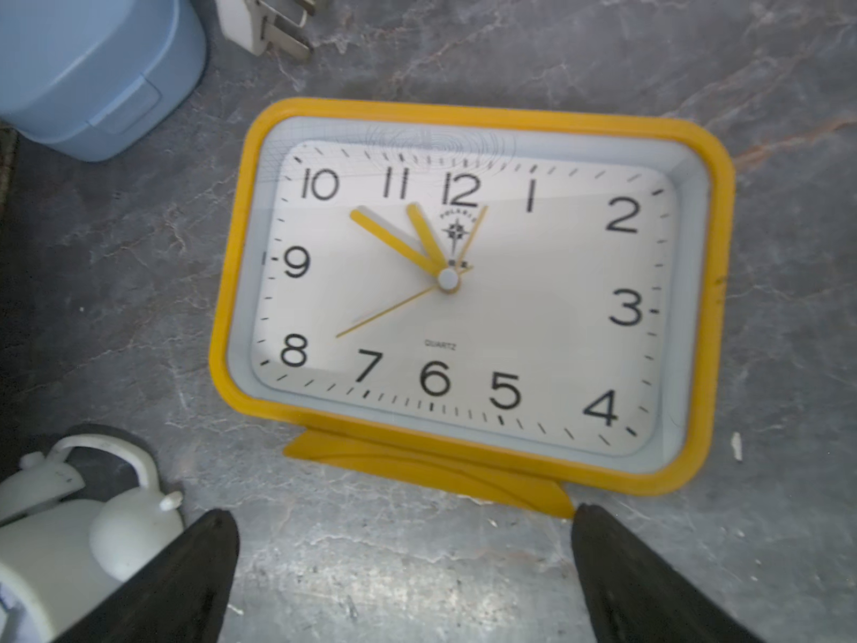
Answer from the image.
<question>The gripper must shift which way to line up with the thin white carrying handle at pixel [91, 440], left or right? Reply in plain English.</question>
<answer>Compared with the jaws, the thin white carrying handle at pixel [91, 440] is off to the left.</answer>
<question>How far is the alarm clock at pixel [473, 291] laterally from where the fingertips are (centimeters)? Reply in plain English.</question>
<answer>Seen from the wrist camera, the alarm clock at pixel [473, 291] is offset from the fingertips by 2.6 cm right.</answer>
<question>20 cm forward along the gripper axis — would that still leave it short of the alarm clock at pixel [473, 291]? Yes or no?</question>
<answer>no</answer>
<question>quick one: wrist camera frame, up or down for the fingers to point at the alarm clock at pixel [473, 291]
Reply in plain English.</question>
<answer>To point right at the alarm clock at pixel [473, 291], the image-frame shift for the gripper is up.</answer>
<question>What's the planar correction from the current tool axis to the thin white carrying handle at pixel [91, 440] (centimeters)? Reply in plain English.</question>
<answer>The sideways and vertical offset from the gripper's axis to the thin white carrying handle at pixel [91, 440] is 13.8 cm left and 2.6 cm down.</answer>
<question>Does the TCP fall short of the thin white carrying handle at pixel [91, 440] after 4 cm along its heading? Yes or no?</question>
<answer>yes</answer>
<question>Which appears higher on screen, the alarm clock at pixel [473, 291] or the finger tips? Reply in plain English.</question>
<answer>The alarm clock at pixel [473, 291] is higher in the image.</answer>
